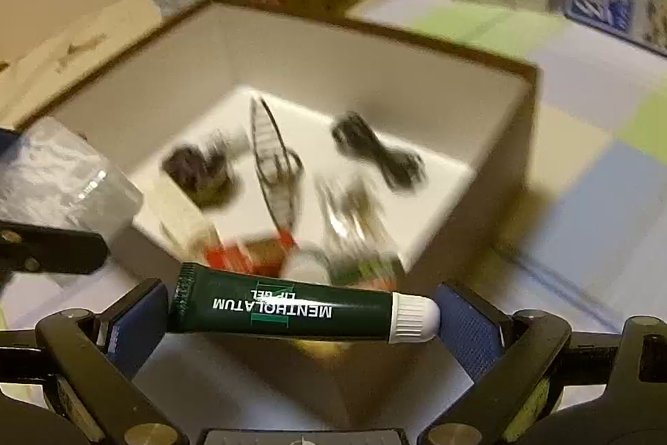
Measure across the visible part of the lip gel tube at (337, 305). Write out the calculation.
True span ≈ 7.3 cm
Endpoints: (174, 296), (439, 312)
Span in the image = √((439 − 174)² + (312 − 296)²) = 265 px
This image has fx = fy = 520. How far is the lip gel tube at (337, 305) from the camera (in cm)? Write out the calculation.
Distance from the camera = focal length × true span / span in the image = 520 × 7.3 / 265 = 14.3 cm
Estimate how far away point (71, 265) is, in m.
0.180
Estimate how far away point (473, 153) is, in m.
0.418
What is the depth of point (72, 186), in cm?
20.4
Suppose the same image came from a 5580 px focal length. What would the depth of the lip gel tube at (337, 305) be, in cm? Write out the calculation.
Distance from the camera = focal length × true span / span in the image = 5580 × 7.3 / 265 = 153.7 cm
